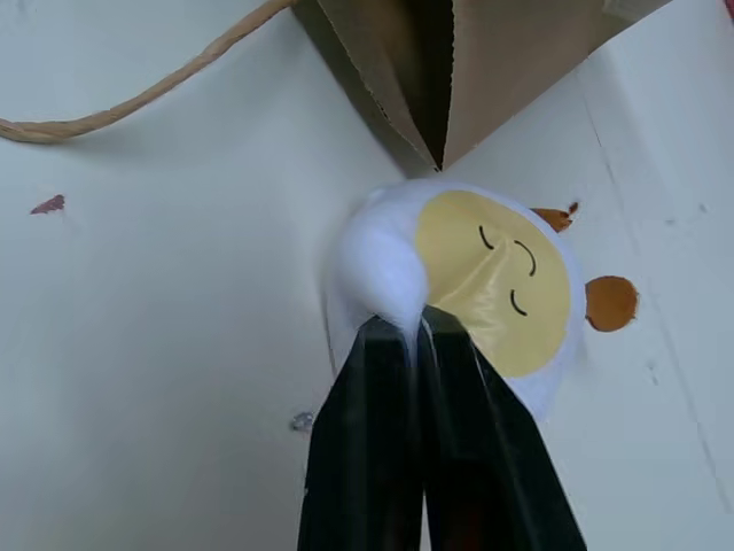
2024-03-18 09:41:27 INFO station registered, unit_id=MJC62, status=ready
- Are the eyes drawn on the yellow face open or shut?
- Shut
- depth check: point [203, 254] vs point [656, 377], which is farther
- point [656, 377]
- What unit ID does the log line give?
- MJC62
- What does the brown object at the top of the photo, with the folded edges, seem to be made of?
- Brown paper or cardboard
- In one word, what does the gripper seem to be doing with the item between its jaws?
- Grasping
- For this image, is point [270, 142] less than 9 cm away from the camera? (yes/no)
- no
